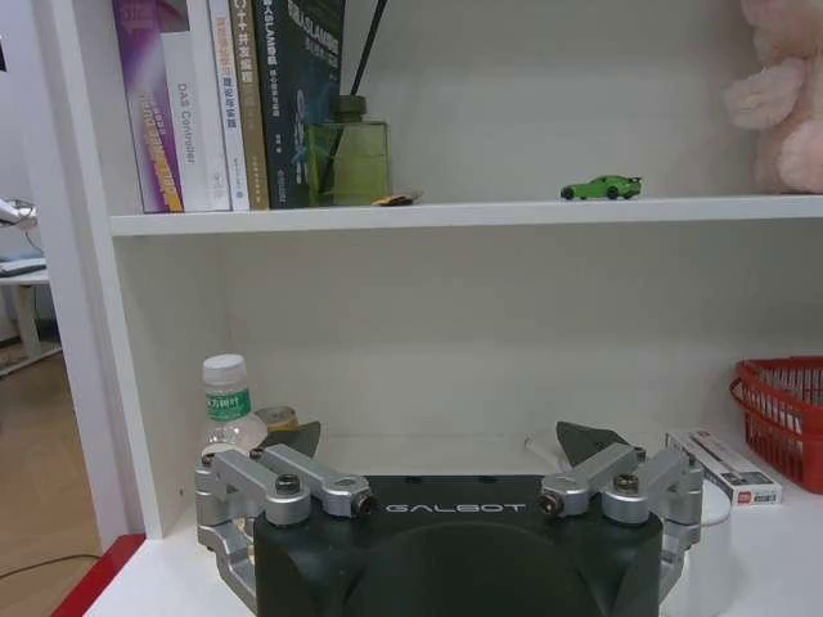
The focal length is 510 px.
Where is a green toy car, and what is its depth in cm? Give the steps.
Position in the image: (601, 189)
Opposite edges: (563, 188), (641, 188)
Size in the image = 641 - 563 = 78 px
Physical size ~ 7.7 cm
Distance = focal length * physical size / size in the image = 510 * 7.7 / 78 = 50.3 cm
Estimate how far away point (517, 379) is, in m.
0.74
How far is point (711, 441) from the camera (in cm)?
67.8
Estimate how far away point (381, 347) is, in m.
0.74
